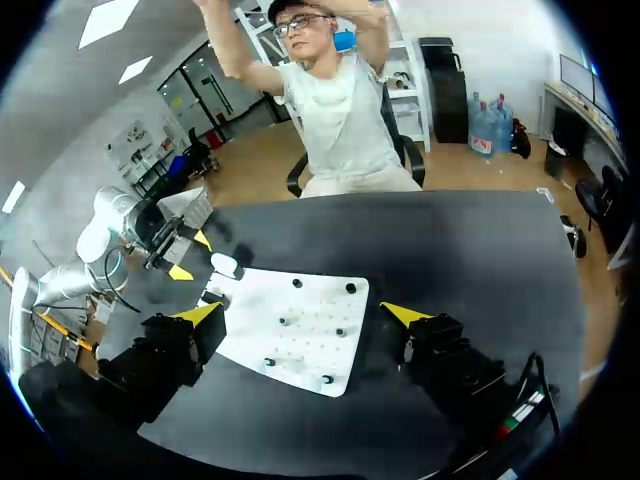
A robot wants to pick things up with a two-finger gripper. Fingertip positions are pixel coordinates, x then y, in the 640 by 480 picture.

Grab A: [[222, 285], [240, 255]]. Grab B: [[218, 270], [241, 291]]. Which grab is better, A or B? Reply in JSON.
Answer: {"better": "A", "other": "finger_hits_object"}

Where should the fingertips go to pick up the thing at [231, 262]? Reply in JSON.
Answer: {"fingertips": [[222, 280], [236, 258]]}

